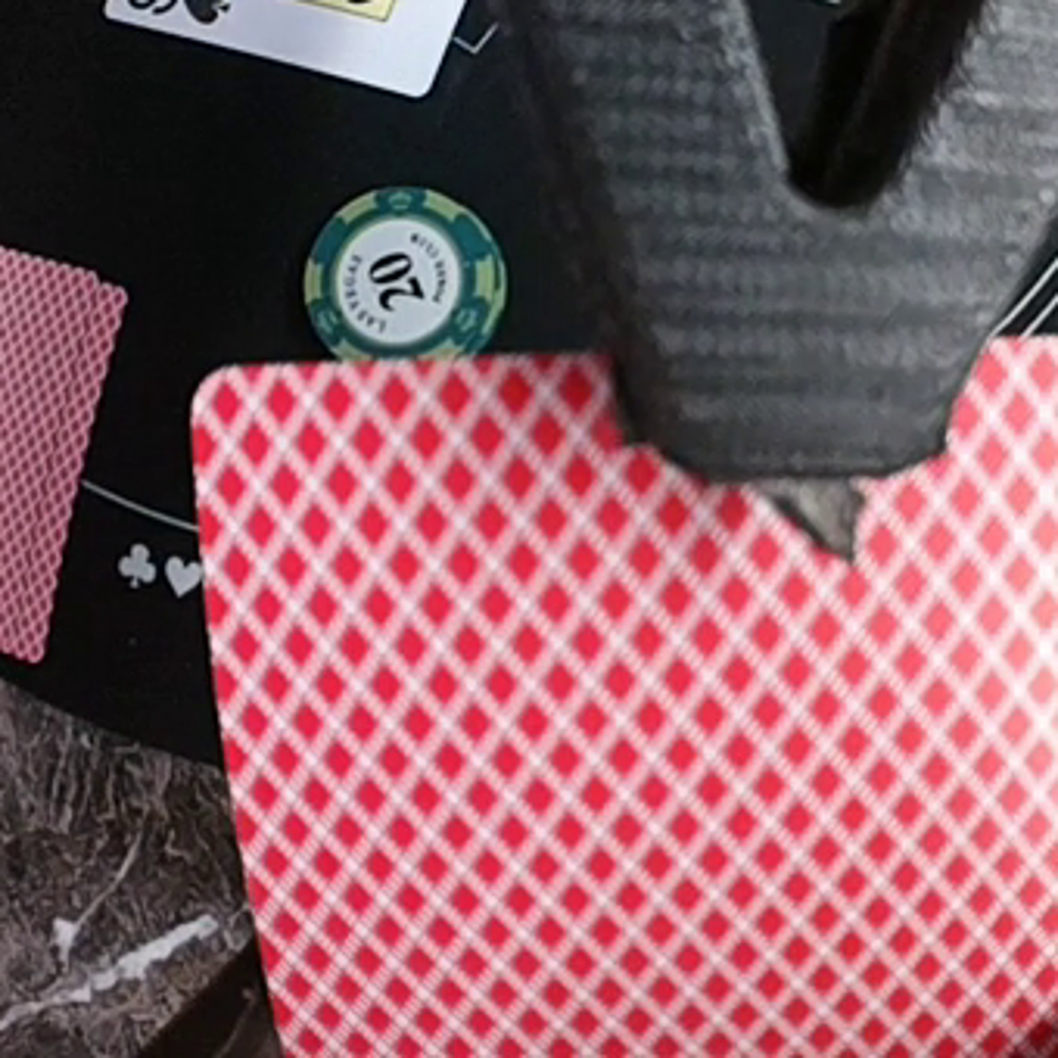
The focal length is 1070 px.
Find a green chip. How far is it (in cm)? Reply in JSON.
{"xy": [402, 278], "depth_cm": 21.3}
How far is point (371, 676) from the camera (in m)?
0.067
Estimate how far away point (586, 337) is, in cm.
22.4
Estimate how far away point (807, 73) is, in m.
0.234
